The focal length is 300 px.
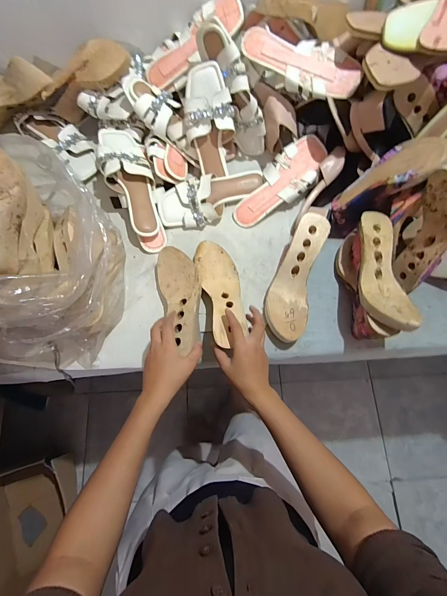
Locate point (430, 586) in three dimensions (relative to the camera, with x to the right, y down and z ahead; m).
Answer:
(0.170, 0.236, 0.244)

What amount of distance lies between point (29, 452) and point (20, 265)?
0.882 meters

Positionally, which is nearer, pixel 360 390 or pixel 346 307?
pixel 346 307

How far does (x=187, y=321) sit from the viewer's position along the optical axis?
0.505m

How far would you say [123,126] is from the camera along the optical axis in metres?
0.659

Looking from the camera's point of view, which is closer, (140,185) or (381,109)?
(381,109)

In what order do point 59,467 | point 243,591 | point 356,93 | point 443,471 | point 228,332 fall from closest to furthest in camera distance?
1. point 243,591
2. point 228,332
3. point 356,93
4. point 59,467
5. point 443,471

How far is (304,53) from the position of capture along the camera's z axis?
0.565m

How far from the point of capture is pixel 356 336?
57.3 cm

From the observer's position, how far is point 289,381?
125.1 centimetres

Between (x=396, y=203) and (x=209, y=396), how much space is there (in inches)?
38.91

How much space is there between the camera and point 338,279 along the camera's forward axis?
2.068 ft

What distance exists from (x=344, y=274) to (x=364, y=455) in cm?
92.4

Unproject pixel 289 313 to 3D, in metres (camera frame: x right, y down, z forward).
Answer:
(0.128, 0.031, 0.579)

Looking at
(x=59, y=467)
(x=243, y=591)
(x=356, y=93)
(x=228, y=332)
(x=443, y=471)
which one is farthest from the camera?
(x=443, y=471)

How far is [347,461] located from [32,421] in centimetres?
116.3

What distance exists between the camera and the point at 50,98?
0.644 meters

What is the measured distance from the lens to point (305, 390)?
48.35 inches

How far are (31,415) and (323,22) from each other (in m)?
1.380

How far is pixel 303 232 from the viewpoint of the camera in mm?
576

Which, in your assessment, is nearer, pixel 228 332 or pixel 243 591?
pixel 243 591

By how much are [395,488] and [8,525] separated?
142.2cm

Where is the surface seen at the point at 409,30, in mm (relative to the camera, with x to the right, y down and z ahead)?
(312, -449, 500)
